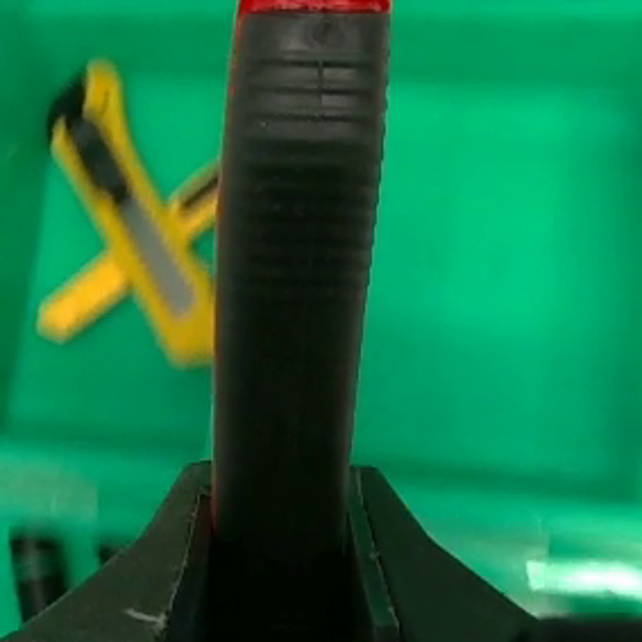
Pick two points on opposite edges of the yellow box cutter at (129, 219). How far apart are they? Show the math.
Actual size ≈ 2.5 cm
Edges: (100, 233), (164, 204)
Size in pixels = √((164 - 100)² + (233 - 204)²) = 70 px
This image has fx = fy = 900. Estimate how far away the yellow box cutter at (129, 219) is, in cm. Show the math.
Distance = focal length × actual size / size in pixels = 900 × 2.5 / 70 = 32.1 cm
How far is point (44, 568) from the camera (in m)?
0.296
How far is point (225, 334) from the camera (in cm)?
9.8
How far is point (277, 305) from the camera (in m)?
0.094
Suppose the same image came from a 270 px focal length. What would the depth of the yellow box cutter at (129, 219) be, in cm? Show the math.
Distance = focal length × actual size / size in pixels = 270 × 2.5 / 70 = 9.6 cm
